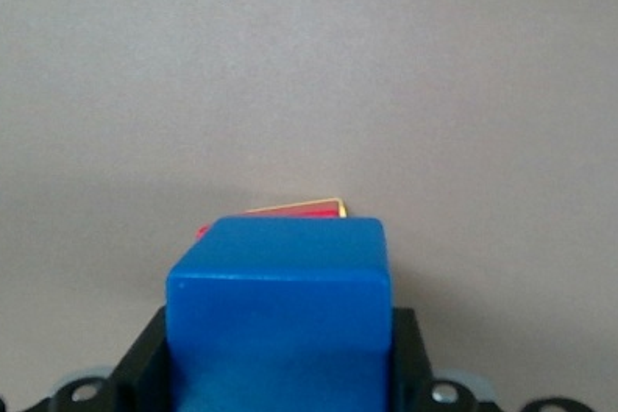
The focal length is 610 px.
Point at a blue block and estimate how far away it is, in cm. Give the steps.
Pixel: (280, 301)
Endpoints: (168, 346), (388, 349)
Size in pixels = √((388 − 168)² + (349 − 346)²) = 220 px
Physical size ≈ 4.8 cm
Distance = focal length × physical size / size in pixels = 610 × 4.8 / 220 = 13.3 cm
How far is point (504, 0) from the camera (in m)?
0.305
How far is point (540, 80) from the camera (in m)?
0.303
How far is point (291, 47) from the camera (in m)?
0.304
